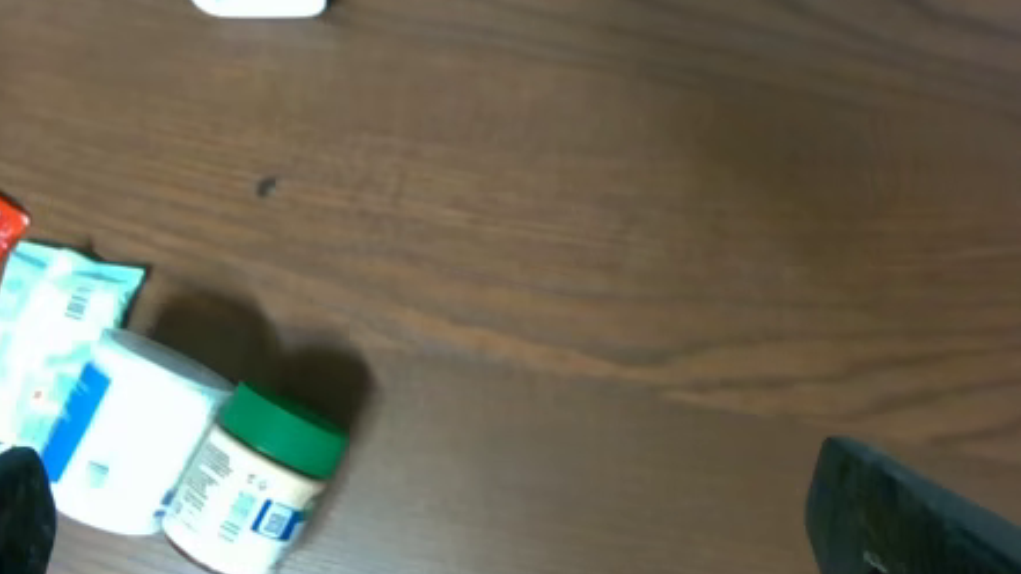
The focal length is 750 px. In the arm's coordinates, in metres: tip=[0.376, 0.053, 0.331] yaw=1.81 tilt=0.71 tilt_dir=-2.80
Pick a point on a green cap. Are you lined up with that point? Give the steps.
Green cap: at (281, 431)
Where the gripper would land, going straight down: (472, 465)
Gap right in the picture ≈ -0.092 m
Gap up in the picture ≈ 0.016 m
Picture right, in the arm's axes = (cos(yaw), sin(yaw)) = (cos(1.81), sin(1.81)) = (-0.237, 0.972)
Picture up, in the arm's axes = (-sin(yaw), cos(yaw)) = (-0.972, -0.237)
Move = gap right × picture right + gap up × picture up = -0.092 × (-0.237, 0.972) + 0.016 × (-0.972, -0.237) = (0.006, -0.093) m
New position = tip + move = (0.376, 0.053) + (0.006, -0.093) = (0.382, -0.040) m
Length of the move = √(0.006² + (-0.093)²) = 0.093 m
Lined up (within 0.02 m)? 0.093 ≥ 0.02, so no
